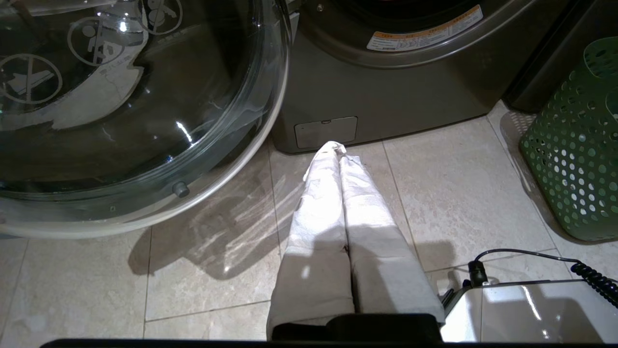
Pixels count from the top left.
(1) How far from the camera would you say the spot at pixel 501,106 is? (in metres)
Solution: Approximately 0.95 metres.
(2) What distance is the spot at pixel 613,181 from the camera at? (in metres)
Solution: Roughly 0.59 metres.
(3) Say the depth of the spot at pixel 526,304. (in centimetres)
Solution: That's 48 centimetres.
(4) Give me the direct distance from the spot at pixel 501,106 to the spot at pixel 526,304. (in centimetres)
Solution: They're about 68 centimetres apart.
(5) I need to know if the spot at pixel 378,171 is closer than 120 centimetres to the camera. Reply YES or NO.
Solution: YES
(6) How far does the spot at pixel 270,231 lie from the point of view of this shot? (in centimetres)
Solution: That's 81 centimetres.
